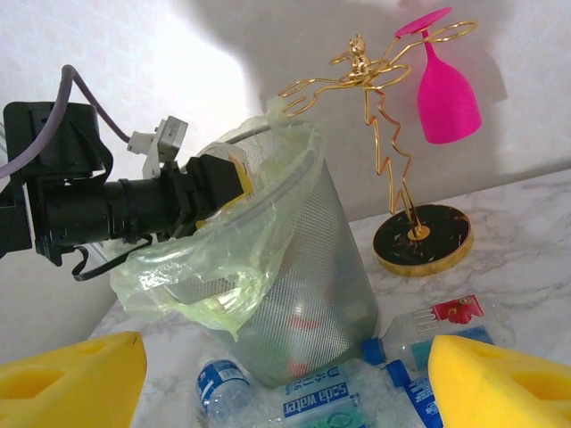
What is the distance between the camera and the bin @ x=303, y=268?
[A] 350 mm
[B] 759 mm
=> A
Looking at this photo, what's the depth of the bottles @ x=323, y=402?
[A] 373 mm
[B] 733 mm
[C] 97 mm
[D] 190 mm
=> A
How far is the spot at pixel x=548, y=373 from me, looking through this camera?
[A] 70 mm
[B] 155 mm
[C] 104 mm
=> A
From this vantage point, how far off is the spot at pixel x=62, y=326?
[A] 543 mm
[B] 847 mm
[C] 348 mm
=> B
distance from camera to the spot at pixel x=362, y=398?
[A] 767 mm
[B] 367 mm
[C] 175 mm
[D] 1605 mm
=> B
How much is the distance from the bottles @ x=323, y=402 to the spot at pixel x=557, y=136?
[A] 159 mm
[B] 554 mm
[C] 297 mm
=> B
The spot at pixel x=557, y=136 — depth?
[A] 566 mm
[B] 1016 mm
=> A
Is the spot at pixel x=453, y=224 at a shallower depth than the spot at pixel x=259, y=270?
[A] Yes
[B] No
=> B
